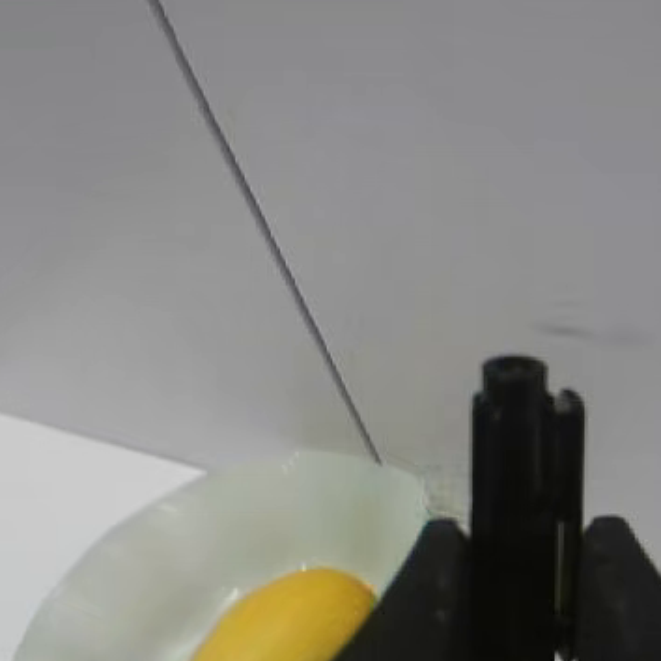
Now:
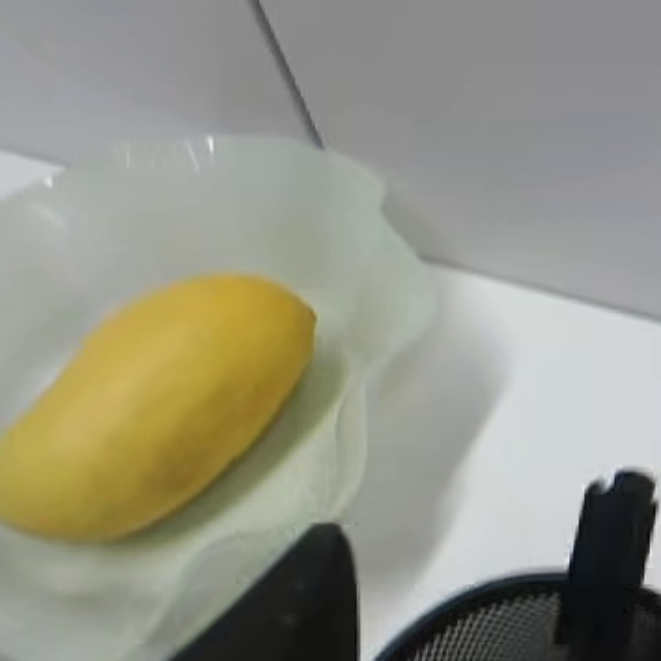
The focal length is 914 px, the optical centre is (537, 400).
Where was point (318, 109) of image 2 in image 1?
[377, 442]
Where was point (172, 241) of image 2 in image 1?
[265, 535]
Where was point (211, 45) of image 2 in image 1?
[300, 401]
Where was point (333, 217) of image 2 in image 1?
[388, 516]
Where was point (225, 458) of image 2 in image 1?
out of view
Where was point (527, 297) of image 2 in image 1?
hidden
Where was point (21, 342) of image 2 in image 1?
[151, 622]
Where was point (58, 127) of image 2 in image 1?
[172, 440]
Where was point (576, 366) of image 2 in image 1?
hidden
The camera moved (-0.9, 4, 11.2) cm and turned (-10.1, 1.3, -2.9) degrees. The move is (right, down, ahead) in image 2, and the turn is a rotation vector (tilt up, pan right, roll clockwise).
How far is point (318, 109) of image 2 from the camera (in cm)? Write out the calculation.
In image 1: (377, 442)
Lens distortion: small
With the camera's turn undone = (377, 442) rotated by (10.1, -1.3, 2.9) degrees = (356, 271)
Shift in y = 271 - 109 = 162 px
Pixels from centre = 271 - 400 = -129 px
Depth = (focal length * move down - pixels from centre * move ahead) / shift = (914 * 4 - (-129) * 11.2) / 162 = (3656 - (-1444.8)) / 162 = 5100.8 / 162 = 31.5 cm
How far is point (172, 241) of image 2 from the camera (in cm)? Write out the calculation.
In image 1: (265, 535)
Lens distortion: small
With the camera's turn undone = (265, 535) rotated by (10.1, -1.3, 2.9) degrees = (242, 359)
Shift in y = 359 - 241 = 118 px
Pixels from centre = 359 - 400 = -41 px
Depth = (focal length * move down - pixels from centre * move ahead) / shift = (914 * 4 - (-41) * 11.2) / 118 = (3656 - (-459.2)) / 118 = 4115.2 / 118 = 34.9 cm
